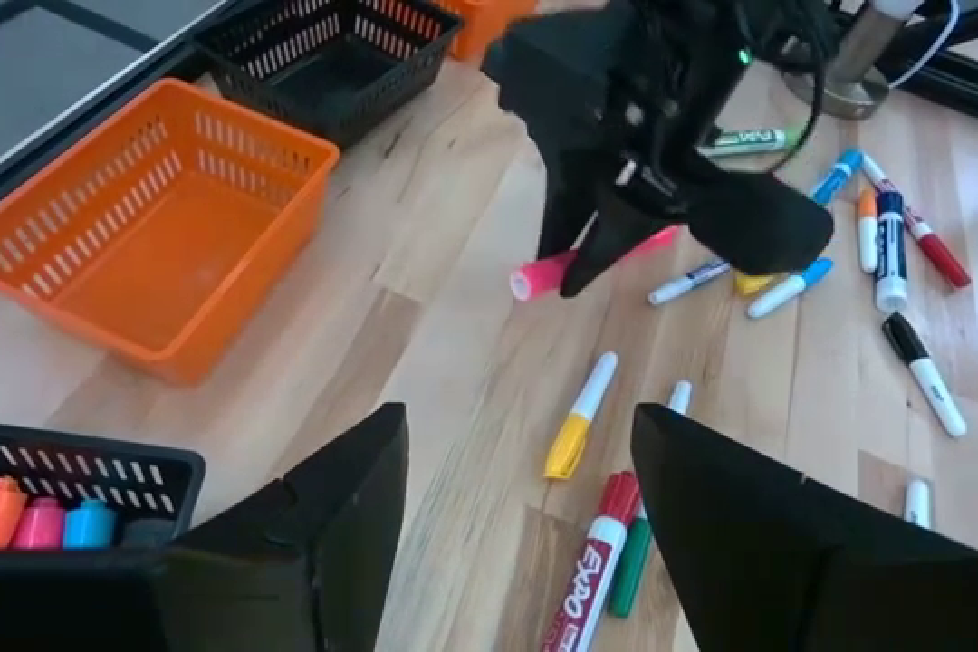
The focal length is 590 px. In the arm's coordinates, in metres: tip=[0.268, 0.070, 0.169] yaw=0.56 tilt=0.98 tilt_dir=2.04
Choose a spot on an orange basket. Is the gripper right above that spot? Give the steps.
Orange basket: pixel (140, 245)
Where the gripper would land: (446, 618)
Error right in the picture ≈ -0.180 m
Error up in the picture ≈ 0.186 m
Picture right, in the arm's axes = (cos(yaw), sin(yaw)) = (cos(0.56), sin(0.56)) = (0.847, 0.531)
Picture up, in the arm's axes = (-sin(yaw), cos(yaw)) = (-0.531, 0.847)
Move = error right * picture right + error up * picture up = -0.180 * (0.847, 0.531) + 0.186 * (-0.531, 0.847) = (-0.251, 0.062) m
Target = tip + move = (0.268, 0.070) + (-0.251, 0.062) = (0.017, 0.132) m
Distance to move = sqrt((-0.251)^2 + 0.062^2) = 0.259 m
Lined up (within 0.02 m)? 0.259 >= 0.02, so no
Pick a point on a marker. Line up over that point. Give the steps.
Marker: pixel (901, 335)
Where the gripper would land: (446, 618)
Error right in the picture ≈ 0.297 m
Error up in the picture ≈ 0.175 m
Picture right, in the arm's axes = (cos(yaw), sin(yaw)) = (cos(0.56), sin(0.56)) = (0.847, 0.531)
Picture up, in the arm's axes = (-sin(yaw), cos(yaw)) = (-0.531, 0.847)
Move = error right * picture right + error up * picture up = 0.297 * (0.847, 0.531) + 0.175 * (-0.531, 0.847) = (0.159, 0.306) m
Target = tip + move = (0.268, 0.070) + (0.159, 0.306) = (0.427, 0.376) m
Distance to move = sqrt(0.159^2 + 0.306^2) = 0.345 m
Already lined up (within 0.02 m)? 0.345 >= 0.02, so no
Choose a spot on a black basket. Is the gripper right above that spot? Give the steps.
Black basket: pixel (321, 62)
Where the gripper would land: (446, 618)
Error right in the picture ≈ -0.107 m
Error up in the picture ≈ 0.381 m
Picture right, in the arm's axes = (cos(yaw), sin(yaw)) = (cos(0.56), sin(0.56)) = (0.847, 0.531)
Picture up, in the arm's axes = (-sin(yaw), cos(yaw)) = (-0.531, 0.847)
Move = error right * picture right + error up * picture up = -0.107 * (0.847, 0.531) + 0.381 * (-0.531, 0.847) = (-0.293, 0.266) m
Target = tip + move = (0.268, 0.070) + (-0.293, 0.266) = (-0.025, 0.336) m
Distance to move = sqrt((-0.293)^2 + 0.266^2) = 0.396 m
Lined up (within 0.02 m)? 0.396 >= 0.02, so no
